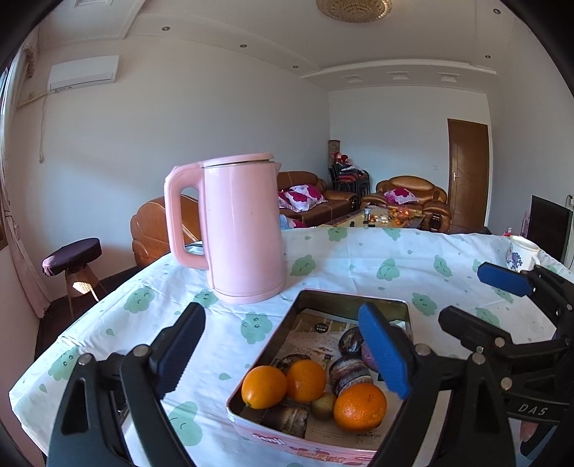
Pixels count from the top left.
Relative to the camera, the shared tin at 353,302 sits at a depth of 27.5 centimetres.
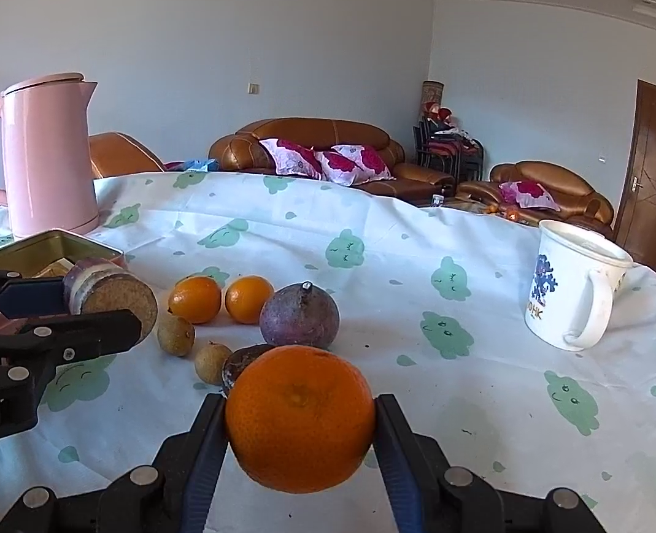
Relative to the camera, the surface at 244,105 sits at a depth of 282.1 centimetres.
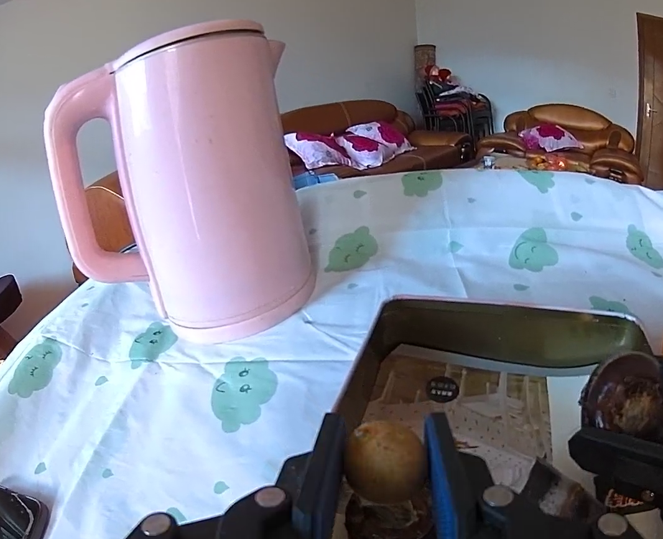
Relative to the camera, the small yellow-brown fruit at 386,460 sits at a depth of 9.2 centimetres.
